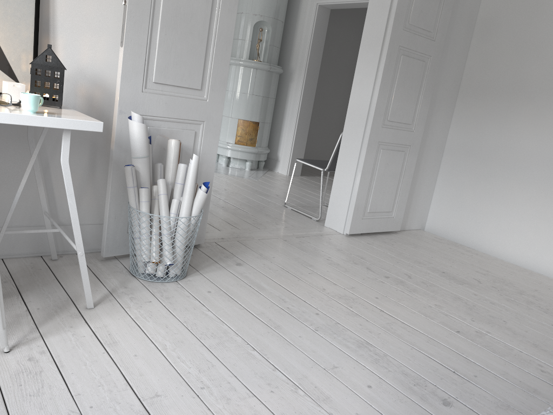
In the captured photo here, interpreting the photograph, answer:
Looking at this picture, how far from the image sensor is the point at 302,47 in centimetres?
601

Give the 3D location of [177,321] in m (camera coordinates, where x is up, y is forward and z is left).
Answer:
(-0.48, 2.01, 0.41)

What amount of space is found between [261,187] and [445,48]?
2280mm

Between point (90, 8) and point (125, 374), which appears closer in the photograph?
point (125, 374)

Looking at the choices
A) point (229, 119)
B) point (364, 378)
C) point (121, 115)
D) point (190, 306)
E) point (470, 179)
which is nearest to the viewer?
point (364, 378)

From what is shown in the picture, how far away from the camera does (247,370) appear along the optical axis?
1.74 meters

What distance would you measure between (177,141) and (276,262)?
957 millimetres

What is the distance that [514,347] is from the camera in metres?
2.32

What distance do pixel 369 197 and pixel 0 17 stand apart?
273 cm

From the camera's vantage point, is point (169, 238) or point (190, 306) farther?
point (169, 238)

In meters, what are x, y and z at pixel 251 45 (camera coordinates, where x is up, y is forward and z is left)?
(1.96, 5.84, 0.30)

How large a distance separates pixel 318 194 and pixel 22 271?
3.59 metres

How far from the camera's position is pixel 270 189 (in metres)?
5.16

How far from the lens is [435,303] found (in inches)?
107

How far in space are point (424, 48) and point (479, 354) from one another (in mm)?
2459

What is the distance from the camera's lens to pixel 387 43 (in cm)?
347

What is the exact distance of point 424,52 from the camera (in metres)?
3.74

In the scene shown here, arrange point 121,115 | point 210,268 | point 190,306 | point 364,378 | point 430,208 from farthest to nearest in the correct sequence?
point 430,208 → point 210,268 → point 121,115 → point 190,306 → point 364,378

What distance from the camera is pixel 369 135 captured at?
3.62 m

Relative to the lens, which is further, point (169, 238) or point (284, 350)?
point (169, 238)

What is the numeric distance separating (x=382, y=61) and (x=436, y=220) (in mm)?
1690

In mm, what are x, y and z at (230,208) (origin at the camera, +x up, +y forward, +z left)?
(-26, 4048, 386)

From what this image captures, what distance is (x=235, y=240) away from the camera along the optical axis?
10.5ft
